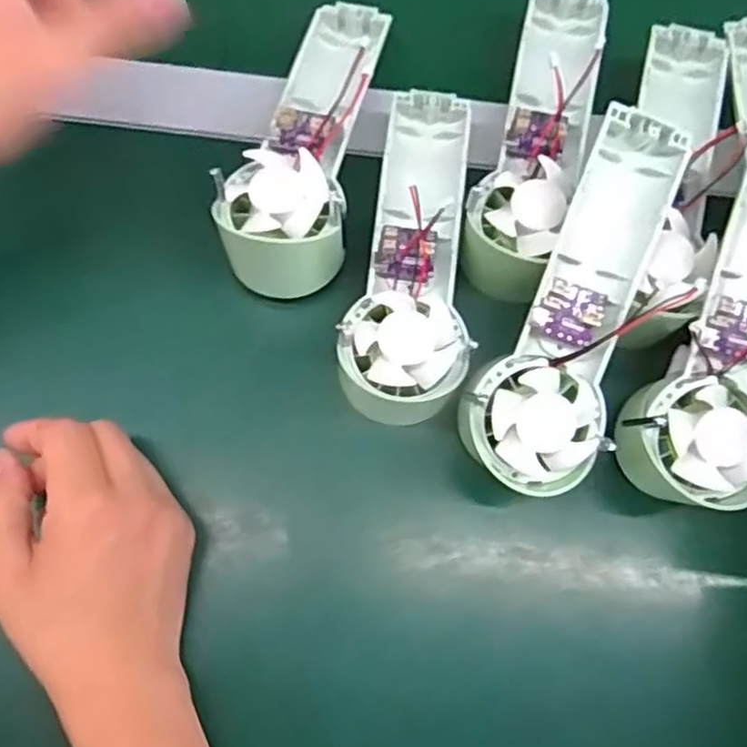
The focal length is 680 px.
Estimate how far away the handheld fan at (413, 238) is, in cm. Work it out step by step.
Edges: (404, 93), (404, 426)
Real span ~ 16.9 cm
Span in the image = 426 - 93 = 333 px
Depth = focal length * real span / span in the image = 680 * 16.9 / 333 = 34.5 cm
